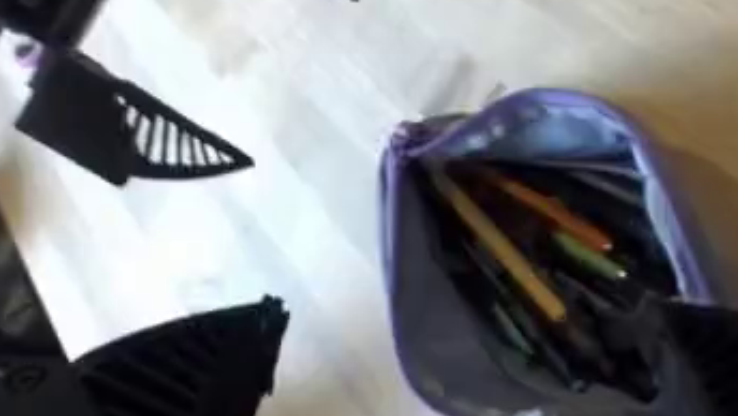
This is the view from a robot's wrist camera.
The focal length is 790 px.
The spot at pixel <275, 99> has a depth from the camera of 59 cm.
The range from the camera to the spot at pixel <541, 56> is 45 cm.
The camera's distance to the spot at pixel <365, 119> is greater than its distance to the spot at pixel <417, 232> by 13 cm.
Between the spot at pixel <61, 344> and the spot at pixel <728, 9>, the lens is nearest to the spot at pixel <728, 9>.
